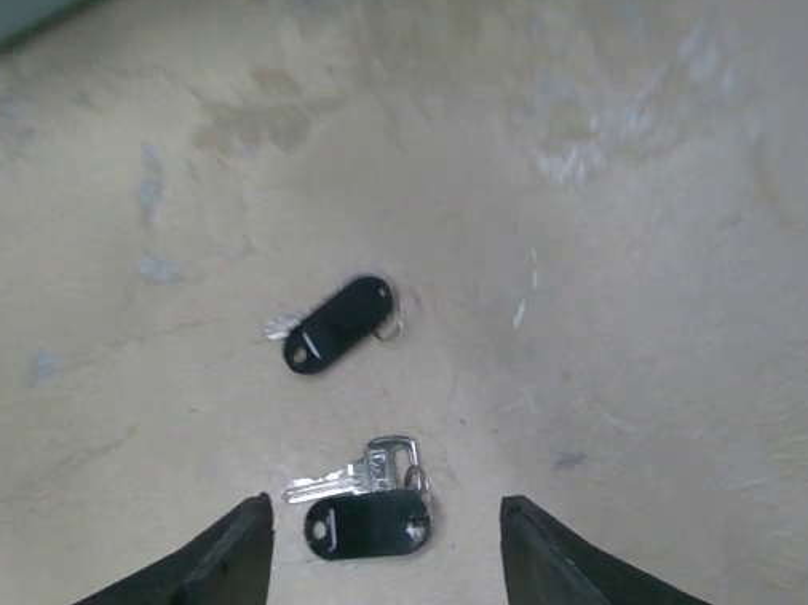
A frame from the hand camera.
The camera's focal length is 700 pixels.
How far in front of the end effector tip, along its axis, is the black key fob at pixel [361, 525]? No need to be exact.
4 cm
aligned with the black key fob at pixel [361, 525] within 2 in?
no
